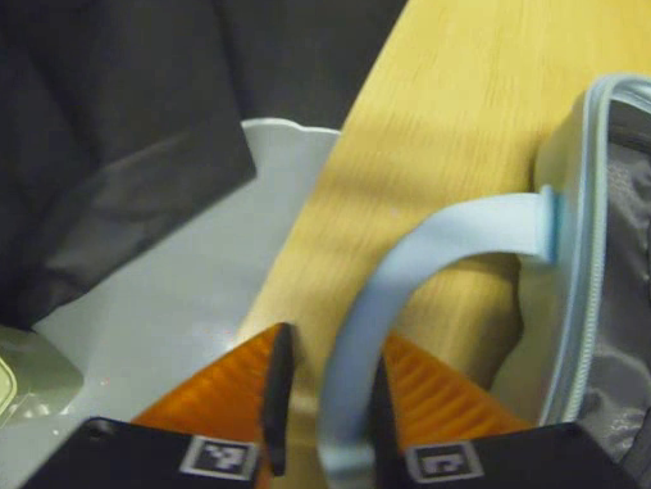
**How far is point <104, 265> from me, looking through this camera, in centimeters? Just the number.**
73.3

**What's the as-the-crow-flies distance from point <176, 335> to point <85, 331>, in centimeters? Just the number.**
19.8

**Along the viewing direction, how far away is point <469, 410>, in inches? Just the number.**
3.7

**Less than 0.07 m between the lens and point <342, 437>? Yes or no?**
no

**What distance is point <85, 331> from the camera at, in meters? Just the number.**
0.719

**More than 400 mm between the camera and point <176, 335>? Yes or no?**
yes

